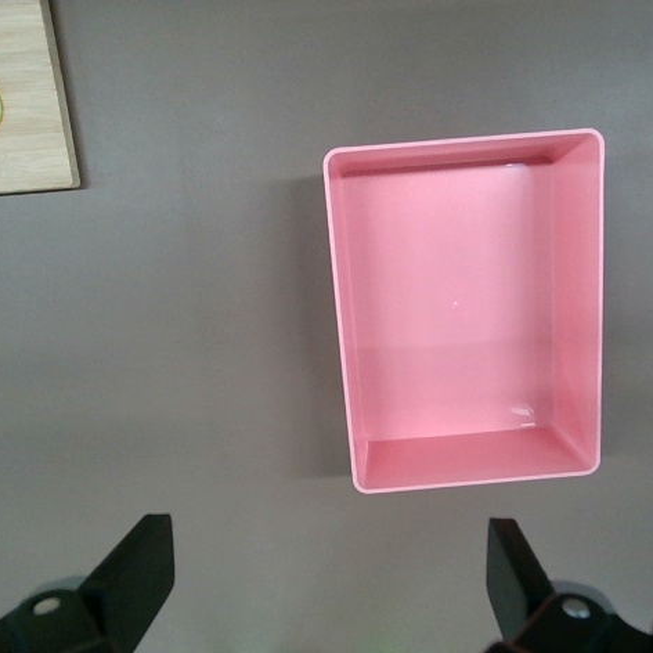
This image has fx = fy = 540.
How far do the arm's fingertips sit from the pink bin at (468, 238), in m? Leave out the unit. -> 0.447
